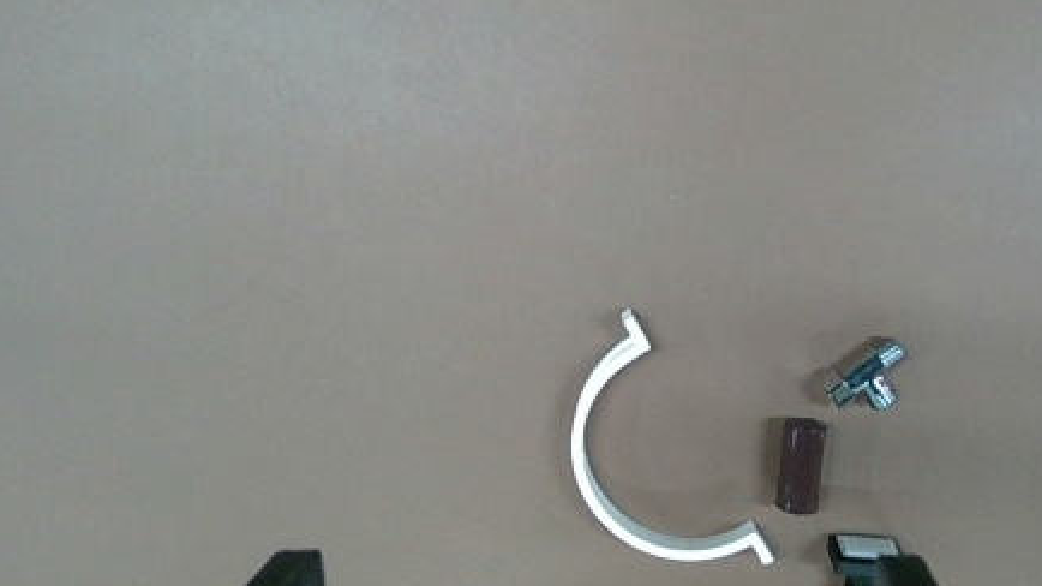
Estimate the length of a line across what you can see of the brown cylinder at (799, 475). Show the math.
Physical span ~ 6.5 cm
Opposite edges: (796, 513), (804, 419)
Span in the image = sqrt((804 - 796)**2 + (513 - 419)**2) = 94 px
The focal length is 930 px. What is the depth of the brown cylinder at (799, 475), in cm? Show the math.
Depth = focal length * physical span / span in the image = 930 * 6.5 / 94 = 64.3 cm
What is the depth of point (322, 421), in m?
0.645
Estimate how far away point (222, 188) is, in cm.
62.7
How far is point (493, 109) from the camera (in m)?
0.628
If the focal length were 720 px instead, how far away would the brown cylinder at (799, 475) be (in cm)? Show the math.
Depth = focal length * physical span / span in the image = 720 * 6.5 / 94 = 49.8 cm
